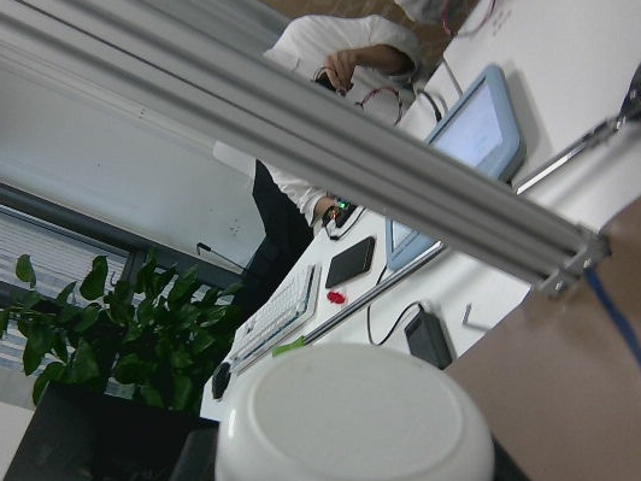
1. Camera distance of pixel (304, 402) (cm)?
Roughly 12cm from the viewpoint.
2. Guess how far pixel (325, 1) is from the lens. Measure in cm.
269cm from the camera.
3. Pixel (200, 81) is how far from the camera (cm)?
Roughly 37cm from the viewpoint.
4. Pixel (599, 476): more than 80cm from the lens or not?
No.
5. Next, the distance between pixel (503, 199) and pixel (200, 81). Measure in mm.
Somewhere around 248mm.
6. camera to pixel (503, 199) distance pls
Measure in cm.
Estimated at 45cm.
